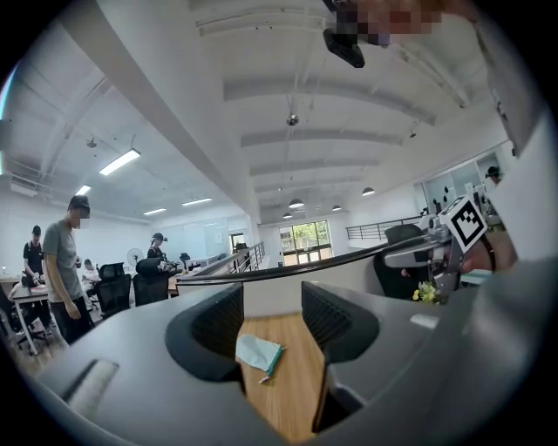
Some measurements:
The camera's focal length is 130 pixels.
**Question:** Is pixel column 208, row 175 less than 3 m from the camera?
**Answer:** Yes

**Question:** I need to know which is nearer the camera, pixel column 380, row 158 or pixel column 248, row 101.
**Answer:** Pixel column 248, row 101

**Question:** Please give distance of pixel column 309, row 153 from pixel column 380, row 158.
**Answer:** Approximately 3.58 m

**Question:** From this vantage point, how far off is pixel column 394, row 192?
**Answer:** Approximately 4.46 m

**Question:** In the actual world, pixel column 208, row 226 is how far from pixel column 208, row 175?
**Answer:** Approximately 4.24 m

